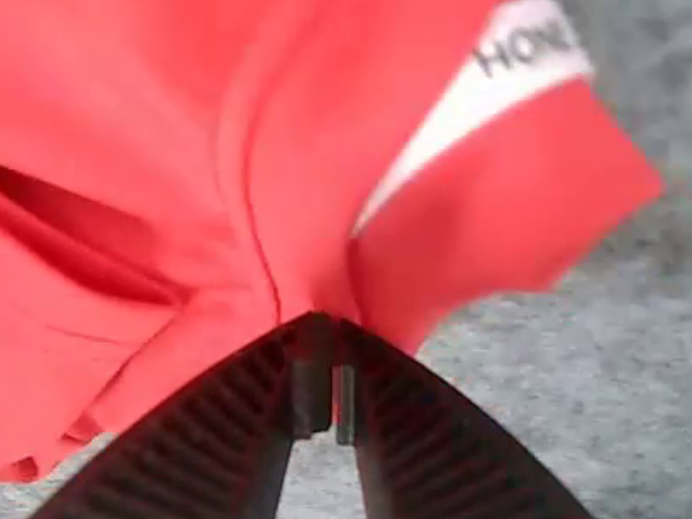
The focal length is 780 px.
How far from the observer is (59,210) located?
0.476ft

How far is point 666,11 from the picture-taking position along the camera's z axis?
100 mm

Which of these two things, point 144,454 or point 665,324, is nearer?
point 144,454

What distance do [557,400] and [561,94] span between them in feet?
0.238

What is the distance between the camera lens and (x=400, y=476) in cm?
9.8

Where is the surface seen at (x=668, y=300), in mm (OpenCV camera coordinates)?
(56, 7, 134)

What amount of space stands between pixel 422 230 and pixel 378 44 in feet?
0.107

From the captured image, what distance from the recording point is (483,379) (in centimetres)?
15.5

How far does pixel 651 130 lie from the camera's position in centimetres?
11.2

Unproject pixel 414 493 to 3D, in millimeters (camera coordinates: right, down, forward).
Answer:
(8, 28, 95)

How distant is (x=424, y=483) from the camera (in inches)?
3.81

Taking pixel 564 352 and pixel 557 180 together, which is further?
pixel 564 352

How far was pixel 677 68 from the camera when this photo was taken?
0.345ft

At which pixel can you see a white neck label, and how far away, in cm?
[516, 56], 10.3 cm

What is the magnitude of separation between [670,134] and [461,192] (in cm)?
3.2

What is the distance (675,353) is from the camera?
142 mm

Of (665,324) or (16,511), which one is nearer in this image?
(665,324)

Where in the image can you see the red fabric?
[76,23]

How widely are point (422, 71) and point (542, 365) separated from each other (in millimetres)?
69
